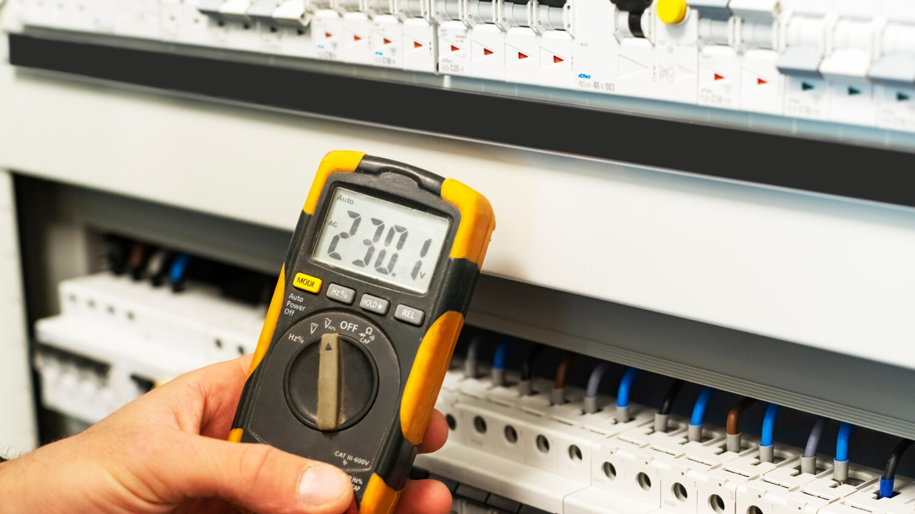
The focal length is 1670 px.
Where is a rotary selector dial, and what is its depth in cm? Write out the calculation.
Location: (332, 371)
Endpoints: (323, 430), (343, 315)
Size in the image = sqrt((343 - 323)^2 + (430 - 315)^2) = 117 px
Physical size ≈ 4.0 cm
Distance = focal length * physical size / size in the image = 1670 * 4.0 / 117 = 57.1 cm
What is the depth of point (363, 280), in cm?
58.3
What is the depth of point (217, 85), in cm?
66.7
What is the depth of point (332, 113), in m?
0.629
